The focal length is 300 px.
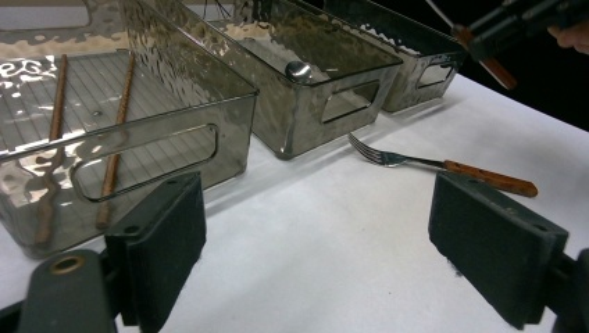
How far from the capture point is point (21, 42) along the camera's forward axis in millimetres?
307

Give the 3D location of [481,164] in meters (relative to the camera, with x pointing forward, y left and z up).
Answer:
(0.339, -0.211, 0.003)

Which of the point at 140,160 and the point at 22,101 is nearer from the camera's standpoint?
the point at 140,160

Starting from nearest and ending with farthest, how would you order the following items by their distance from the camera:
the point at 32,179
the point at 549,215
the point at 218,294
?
the point at 32,179
the point at 218,294
the point at 549,215

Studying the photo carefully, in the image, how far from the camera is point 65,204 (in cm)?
15.7

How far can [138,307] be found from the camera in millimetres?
65

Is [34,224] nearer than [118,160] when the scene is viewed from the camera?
Yes

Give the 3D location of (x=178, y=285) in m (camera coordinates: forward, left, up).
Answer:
(0.078, 0.030, -0.031)

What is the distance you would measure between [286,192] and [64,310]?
7.98 inches

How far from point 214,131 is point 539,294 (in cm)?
17.9

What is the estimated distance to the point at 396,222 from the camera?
0.246 m

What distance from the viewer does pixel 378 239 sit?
23.0cm

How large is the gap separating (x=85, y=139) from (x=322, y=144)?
20.8cm

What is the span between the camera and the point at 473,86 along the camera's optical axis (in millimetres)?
525

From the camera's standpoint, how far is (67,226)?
16.6cm

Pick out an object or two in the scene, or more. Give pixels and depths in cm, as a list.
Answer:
- spoon (299,68): 38.0 cm
- knife handle (496,68): 29.0 cm

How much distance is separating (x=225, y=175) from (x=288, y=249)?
7.6 centimetres

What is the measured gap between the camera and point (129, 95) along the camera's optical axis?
30.1 centimetres
